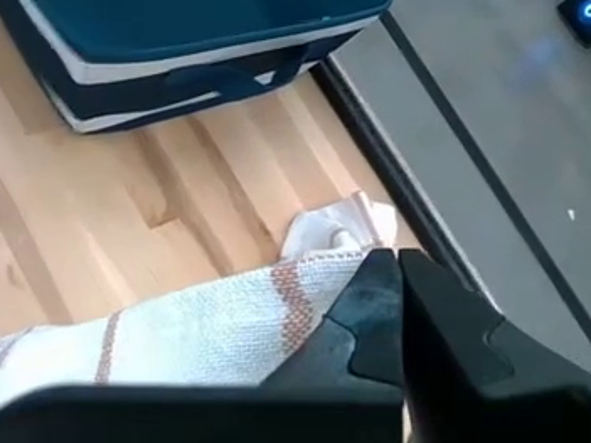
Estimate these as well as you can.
the spot at pixel column 529, row 85 farther than the spot at pixel column 401, row 199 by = 1.61 m
the spot at pixel column 492, row 106 distance from viewpoint = 1.98 m
the spot at pixel column 435, row 56 distance to camera = 1.94 m
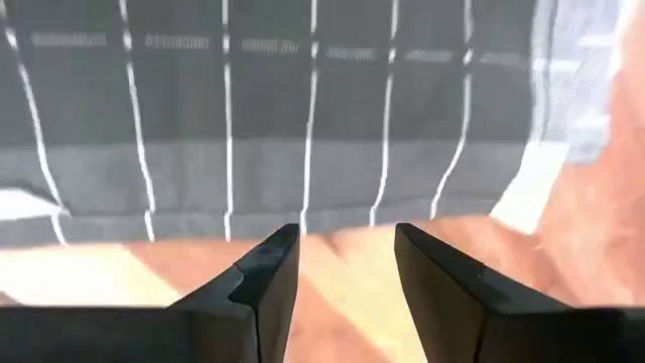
the spot at pixel column 625, row 273 farther than the spot at pixel column 219, row 130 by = 0.07 m
the spot at pixel column 452, row 130 distance from viewpoint = 0.15 m
the spot at pixel column 479, row 90 distance to camera = 0.15 m
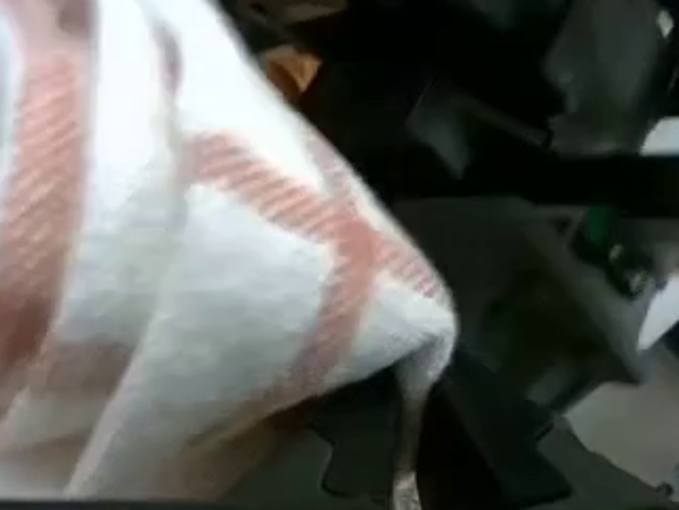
the spot at pixel column 582, row 79 farther than the spot at pixel column 271, row 280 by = 0.06 m
the spot at pixel column 390, row 492 distance from viewpoint = 0.06 m
the spot at pixel column 582, row 295 distance to camera = 0.12 m
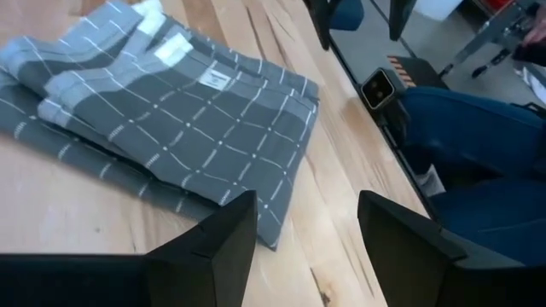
the spot at pixel column 366, row 263 farther than the spot at pixel column 36, row 183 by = 0.07 m
the spot at pixel column 503, row 31 distance from viewpoint = 1.75 m
the spot at pixel column 353, row 14 distance to camera = 1.01 m
